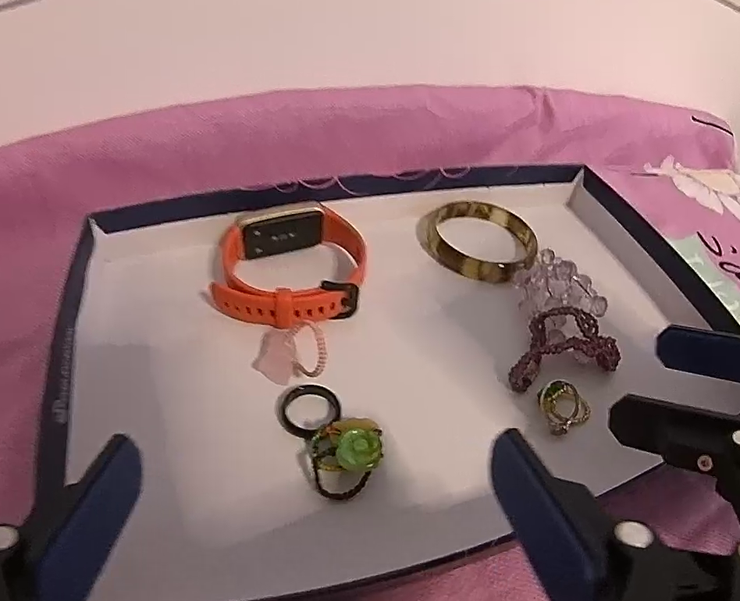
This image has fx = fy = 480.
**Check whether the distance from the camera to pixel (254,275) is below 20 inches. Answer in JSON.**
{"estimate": true}

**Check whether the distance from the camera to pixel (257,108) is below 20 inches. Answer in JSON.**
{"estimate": true}

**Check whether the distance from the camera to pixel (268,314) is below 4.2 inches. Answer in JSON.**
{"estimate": false}

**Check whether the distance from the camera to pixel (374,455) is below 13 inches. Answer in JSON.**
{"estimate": true}

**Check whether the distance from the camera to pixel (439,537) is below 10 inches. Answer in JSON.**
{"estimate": true}

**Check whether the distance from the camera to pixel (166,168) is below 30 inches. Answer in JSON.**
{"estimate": true}

